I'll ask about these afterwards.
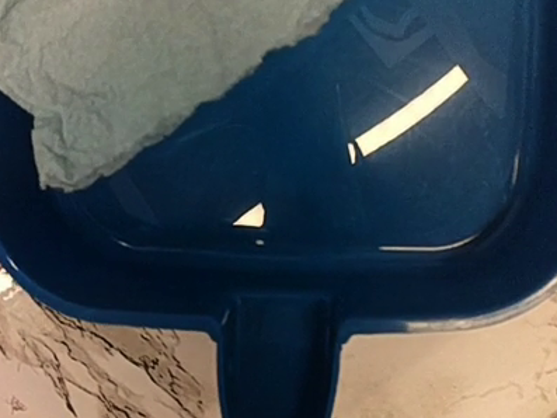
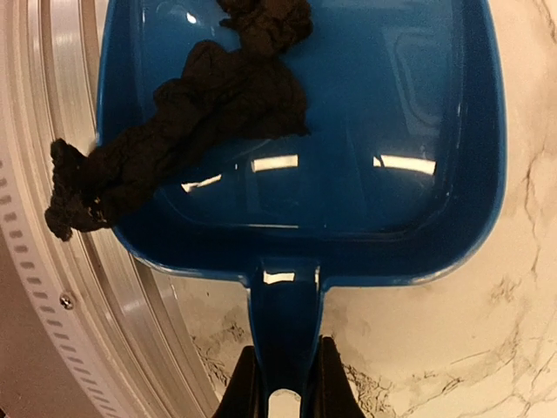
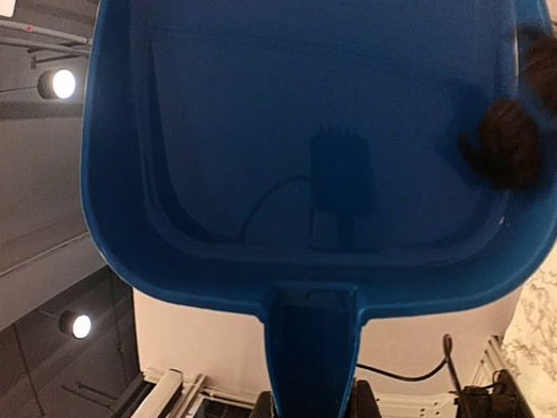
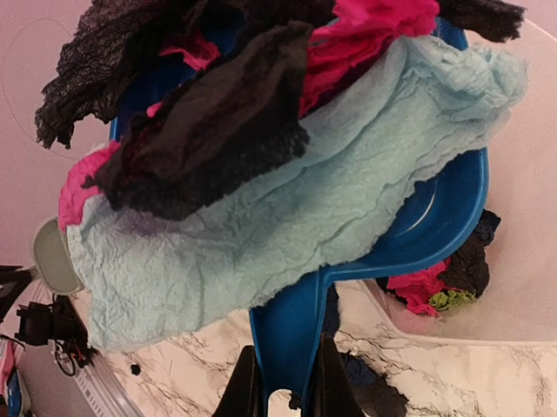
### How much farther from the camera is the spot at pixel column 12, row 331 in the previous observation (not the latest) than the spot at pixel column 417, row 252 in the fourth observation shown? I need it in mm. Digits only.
2098

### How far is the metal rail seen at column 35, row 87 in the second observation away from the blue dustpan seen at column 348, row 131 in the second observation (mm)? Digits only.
144

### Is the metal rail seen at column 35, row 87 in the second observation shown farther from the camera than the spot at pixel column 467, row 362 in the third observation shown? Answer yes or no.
no

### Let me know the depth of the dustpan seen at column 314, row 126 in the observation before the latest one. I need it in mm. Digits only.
97

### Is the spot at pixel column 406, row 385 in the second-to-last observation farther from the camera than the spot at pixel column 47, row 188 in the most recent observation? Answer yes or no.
yes

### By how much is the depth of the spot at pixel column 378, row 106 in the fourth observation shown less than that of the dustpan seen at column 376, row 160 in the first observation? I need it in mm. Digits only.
32

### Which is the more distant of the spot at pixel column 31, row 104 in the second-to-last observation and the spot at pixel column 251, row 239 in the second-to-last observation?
spot at pixel column 31, row 104 in the second-to-last observation

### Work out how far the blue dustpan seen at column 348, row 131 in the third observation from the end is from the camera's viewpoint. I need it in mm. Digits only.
89

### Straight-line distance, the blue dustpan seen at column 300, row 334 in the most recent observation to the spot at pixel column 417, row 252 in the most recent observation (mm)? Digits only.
39

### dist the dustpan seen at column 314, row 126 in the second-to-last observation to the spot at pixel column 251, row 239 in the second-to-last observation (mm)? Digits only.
35

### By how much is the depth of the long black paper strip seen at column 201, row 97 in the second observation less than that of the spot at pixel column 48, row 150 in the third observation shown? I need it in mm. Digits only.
2282

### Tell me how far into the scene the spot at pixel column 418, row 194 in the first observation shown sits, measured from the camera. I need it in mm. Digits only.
99

